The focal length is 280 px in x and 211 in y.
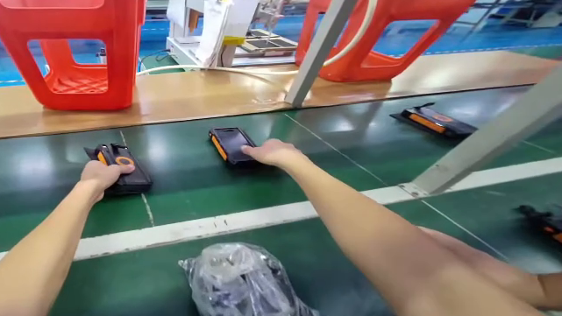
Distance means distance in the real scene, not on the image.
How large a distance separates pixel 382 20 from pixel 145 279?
46.14 inches

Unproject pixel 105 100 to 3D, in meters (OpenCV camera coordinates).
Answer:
(-0.462, -0.214, 0.657)

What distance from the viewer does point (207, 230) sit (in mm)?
496

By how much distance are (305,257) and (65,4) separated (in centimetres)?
112.4

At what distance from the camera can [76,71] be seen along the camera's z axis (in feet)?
2.772

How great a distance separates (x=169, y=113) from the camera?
1.038 metres

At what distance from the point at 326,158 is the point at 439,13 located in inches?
28.98

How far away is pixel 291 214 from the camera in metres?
0.597

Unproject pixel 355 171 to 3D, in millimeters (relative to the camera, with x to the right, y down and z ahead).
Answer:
(158, 40, 822)

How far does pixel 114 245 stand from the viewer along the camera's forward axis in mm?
408

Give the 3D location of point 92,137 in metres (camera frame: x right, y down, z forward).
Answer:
(-0.537, -0.072, 0.702)

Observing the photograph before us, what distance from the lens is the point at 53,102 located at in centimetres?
60.4

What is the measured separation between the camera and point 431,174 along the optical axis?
75.2 cm

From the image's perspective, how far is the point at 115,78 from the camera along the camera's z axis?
24.26 inches

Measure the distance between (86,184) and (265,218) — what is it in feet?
1.099

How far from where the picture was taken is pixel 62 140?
0.680 meters
